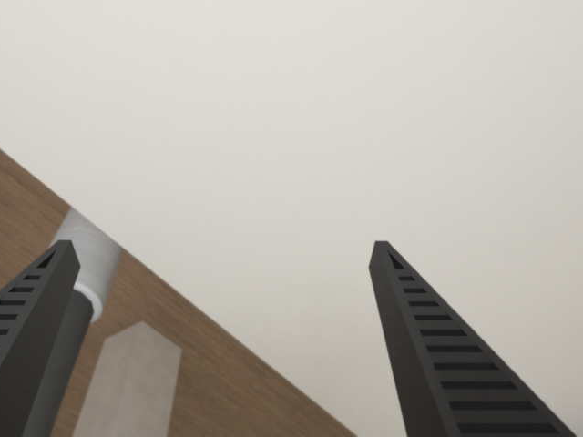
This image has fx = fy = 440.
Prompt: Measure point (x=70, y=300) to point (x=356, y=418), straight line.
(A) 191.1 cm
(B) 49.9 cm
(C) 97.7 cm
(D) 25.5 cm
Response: B

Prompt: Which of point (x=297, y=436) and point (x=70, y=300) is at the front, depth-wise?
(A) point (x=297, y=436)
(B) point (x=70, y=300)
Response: B

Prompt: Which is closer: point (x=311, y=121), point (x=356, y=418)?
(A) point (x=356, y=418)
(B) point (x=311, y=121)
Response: B

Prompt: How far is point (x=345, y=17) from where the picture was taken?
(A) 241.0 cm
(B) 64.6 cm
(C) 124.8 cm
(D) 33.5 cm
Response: D

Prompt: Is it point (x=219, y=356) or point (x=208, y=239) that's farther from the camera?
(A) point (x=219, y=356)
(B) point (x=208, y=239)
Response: A

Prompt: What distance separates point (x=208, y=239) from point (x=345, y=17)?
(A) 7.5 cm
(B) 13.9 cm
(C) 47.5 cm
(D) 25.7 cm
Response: D

